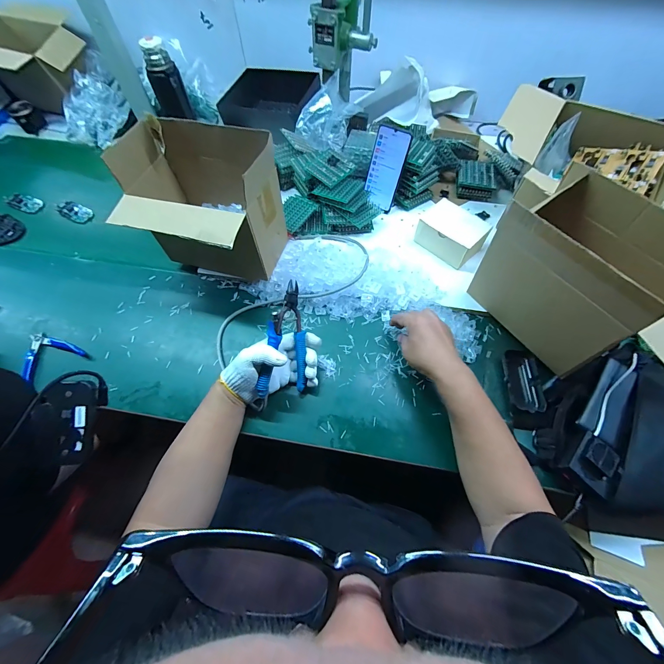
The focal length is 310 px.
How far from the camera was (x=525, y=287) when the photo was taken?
0.504m

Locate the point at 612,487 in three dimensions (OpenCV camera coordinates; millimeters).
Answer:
(391, 218, 435)

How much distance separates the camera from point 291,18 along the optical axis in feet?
2.772

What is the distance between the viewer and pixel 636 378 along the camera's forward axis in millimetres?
517

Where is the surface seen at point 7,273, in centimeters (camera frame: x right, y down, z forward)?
(-69.7, -12.6, 67.0)

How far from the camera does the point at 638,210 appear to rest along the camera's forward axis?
1.367ft

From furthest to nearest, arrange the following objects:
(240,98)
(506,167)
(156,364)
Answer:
(240,98)
(506,167)
(156,364)

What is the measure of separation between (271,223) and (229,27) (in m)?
0.693

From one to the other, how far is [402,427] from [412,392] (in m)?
0.063

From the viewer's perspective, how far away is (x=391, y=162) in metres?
0.663

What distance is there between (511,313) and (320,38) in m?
0.635

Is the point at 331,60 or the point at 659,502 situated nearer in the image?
the point at 659,502

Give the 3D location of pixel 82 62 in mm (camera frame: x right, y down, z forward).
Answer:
(-680, -734, 849)

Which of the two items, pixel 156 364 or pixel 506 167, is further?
pixel 506 167

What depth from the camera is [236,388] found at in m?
0.485

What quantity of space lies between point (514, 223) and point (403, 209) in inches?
13.11

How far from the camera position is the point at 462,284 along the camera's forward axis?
0.633 metres

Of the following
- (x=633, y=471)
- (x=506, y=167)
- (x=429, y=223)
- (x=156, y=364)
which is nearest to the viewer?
(x=633, y=471)

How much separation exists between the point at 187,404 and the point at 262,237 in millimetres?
325

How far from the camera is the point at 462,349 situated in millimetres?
577

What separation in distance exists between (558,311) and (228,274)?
606mm

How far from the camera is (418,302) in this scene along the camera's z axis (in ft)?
1.958

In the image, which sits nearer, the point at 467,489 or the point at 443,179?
the point at 467,489
